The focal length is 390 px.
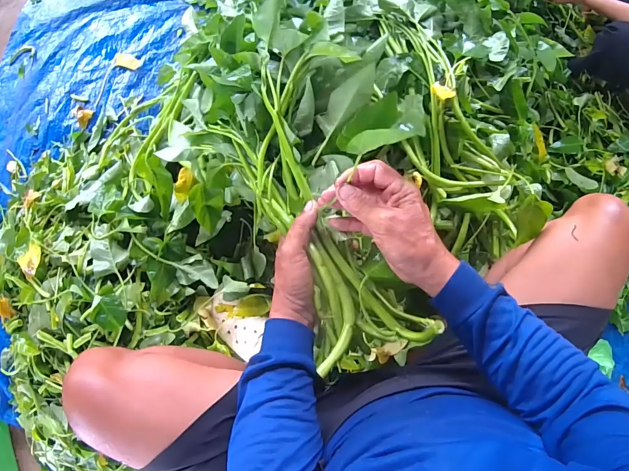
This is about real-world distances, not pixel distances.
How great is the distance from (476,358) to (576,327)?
16.0 centimetres

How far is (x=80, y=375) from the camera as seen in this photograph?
34.7 cm

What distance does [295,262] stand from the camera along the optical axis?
0.45 metres

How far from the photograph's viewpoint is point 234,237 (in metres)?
0.78

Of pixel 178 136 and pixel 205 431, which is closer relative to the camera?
pixel 205 431

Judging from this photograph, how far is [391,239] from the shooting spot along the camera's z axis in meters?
0.39

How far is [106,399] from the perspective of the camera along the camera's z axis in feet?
1.12

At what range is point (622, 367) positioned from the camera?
0.74 metres

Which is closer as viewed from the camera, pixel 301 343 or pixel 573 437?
pixel 573 437

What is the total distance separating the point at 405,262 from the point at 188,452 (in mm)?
317

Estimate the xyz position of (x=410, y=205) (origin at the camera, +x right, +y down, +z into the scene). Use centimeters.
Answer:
(10.0, -3.1, 39.4)

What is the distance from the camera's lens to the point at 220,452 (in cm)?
36.9

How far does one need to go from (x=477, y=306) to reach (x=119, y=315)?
0.57 meters

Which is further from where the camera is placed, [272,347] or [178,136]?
[178,136]

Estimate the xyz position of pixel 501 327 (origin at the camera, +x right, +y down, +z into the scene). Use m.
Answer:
(0.188, 0.093, 0.351)

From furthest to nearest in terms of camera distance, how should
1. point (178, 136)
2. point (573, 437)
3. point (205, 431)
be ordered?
1. point (178, 136)
2. point (205, 431)
3. point (573, 437)

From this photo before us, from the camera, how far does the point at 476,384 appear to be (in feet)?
1.26

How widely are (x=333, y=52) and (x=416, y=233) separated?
0.820 ft

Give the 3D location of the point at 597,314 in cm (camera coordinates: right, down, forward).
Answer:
(36.3, 10.1, 39.4)

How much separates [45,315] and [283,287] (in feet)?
1.54

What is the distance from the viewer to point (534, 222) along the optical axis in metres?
0.46

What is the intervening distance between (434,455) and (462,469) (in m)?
0.03

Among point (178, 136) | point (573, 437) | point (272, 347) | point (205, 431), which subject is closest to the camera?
point (573, 437)
